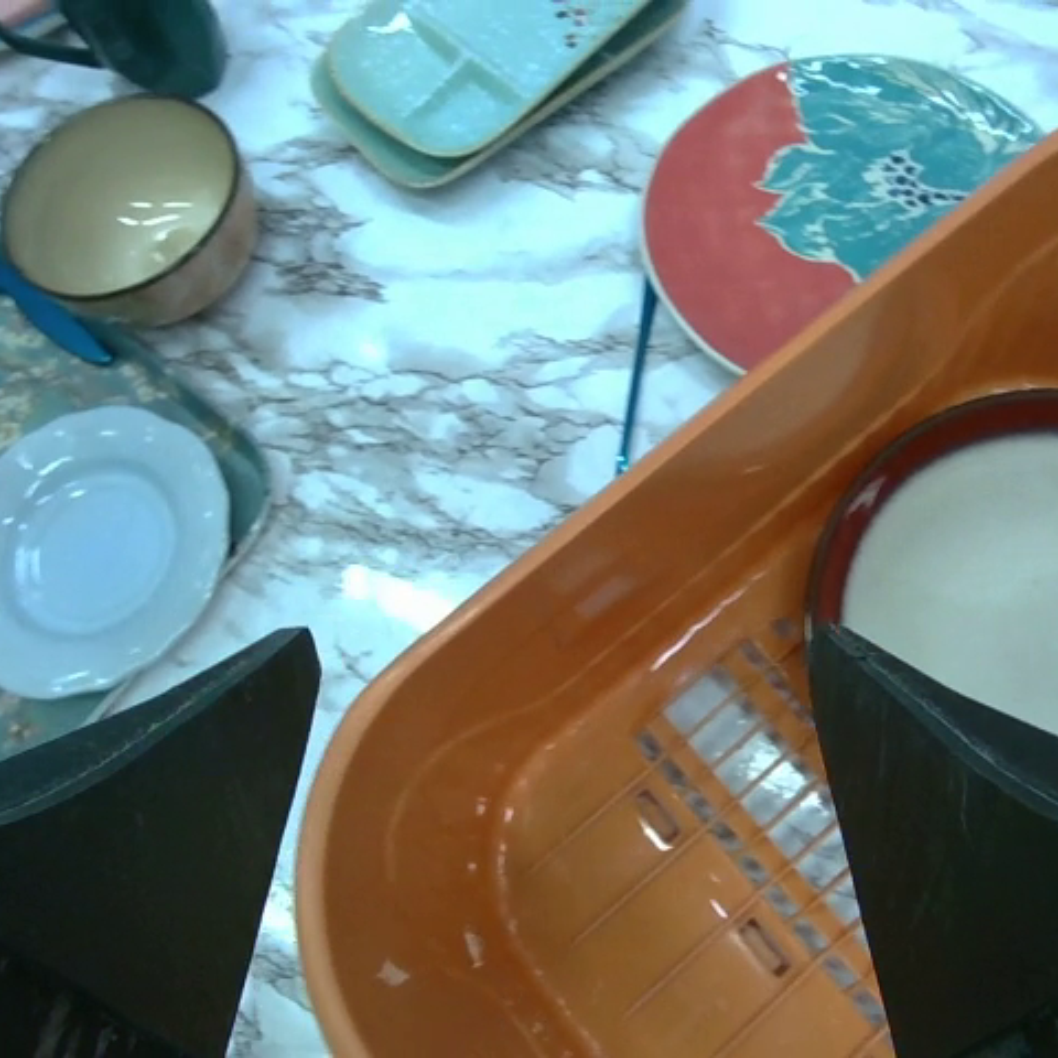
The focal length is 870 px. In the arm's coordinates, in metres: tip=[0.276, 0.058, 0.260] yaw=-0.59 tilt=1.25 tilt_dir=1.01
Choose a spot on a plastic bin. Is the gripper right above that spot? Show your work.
Plastic bin: at (571, 849)
Spot straight below the gripper: (644, 781)
Offset right in the image ≈ -0.030 m
Offset up in the image ≈ -0.026 m
Image right, in the arm's axes = (cos(yaw), sin(yaw)) = (cos(-0.59), sin(-0.59)) = (0.831, -0.556)
Image up, in the arm's axes = (-sin(yaw), cos(yaw)) = (0.556, 0.831)
Move = offset right × image right + offset up × image up = -0.030 × (0.831, -0.556) + (-0.026) × (0.556, 0.831) = (-0.039, -0.005) m
Target = tip + move = (0.276, 0.058) + (-0.039, -0.005) = (0.237, 0.053) m
Distance to move = √((-0.039)² + (-0.005)²) = 0.039 m
Lined up (within 0.02 m)? 0.039 ≥ 0.02, so no
